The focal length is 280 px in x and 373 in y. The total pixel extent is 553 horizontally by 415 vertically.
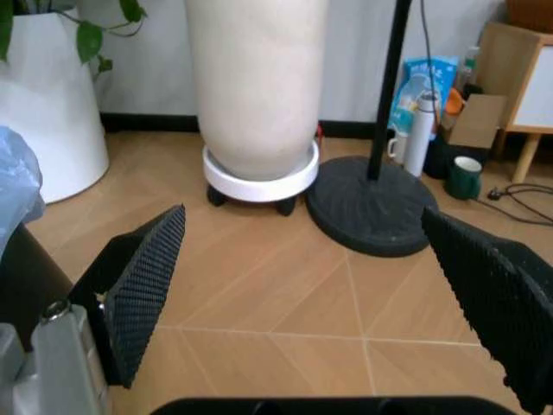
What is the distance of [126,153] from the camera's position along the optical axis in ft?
3.844

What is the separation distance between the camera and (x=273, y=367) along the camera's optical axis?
22.14 inches

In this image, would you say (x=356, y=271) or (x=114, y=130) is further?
(x=114, y=130)

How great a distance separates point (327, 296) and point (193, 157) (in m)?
0.726

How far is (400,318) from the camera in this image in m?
0.645

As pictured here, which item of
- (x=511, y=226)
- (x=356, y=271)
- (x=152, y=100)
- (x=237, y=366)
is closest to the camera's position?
(x=237, y=366)

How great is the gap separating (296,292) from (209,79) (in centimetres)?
46.7

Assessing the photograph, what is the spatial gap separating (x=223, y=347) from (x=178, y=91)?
0.959m

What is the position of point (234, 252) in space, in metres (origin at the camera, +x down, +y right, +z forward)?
(0.092, -0.109, 0.778)

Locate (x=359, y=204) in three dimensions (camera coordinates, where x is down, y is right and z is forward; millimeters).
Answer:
(-9, 255, 840)

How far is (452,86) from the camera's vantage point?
3.642ft

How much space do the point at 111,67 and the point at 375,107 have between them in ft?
3.686

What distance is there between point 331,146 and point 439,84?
441 mm

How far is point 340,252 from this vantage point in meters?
0.789

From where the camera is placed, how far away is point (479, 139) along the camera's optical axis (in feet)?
3.195

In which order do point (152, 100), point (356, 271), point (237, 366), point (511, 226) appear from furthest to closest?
point (152, 100), point (511, 226), point (356, 271), point (237, 366)

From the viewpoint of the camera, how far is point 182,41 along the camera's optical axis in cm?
116.7

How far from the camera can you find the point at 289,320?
0.636 m

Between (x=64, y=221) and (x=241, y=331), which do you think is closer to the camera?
(x=241, y=331)

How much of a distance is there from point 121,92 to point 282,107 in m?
0.914

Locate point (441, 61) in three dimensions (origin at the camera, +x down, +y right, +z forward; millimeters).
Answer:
(-418, 637, 1059)

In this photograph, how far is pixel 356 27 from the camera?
111.2cm

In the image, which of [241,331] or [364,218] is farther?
[364,218]
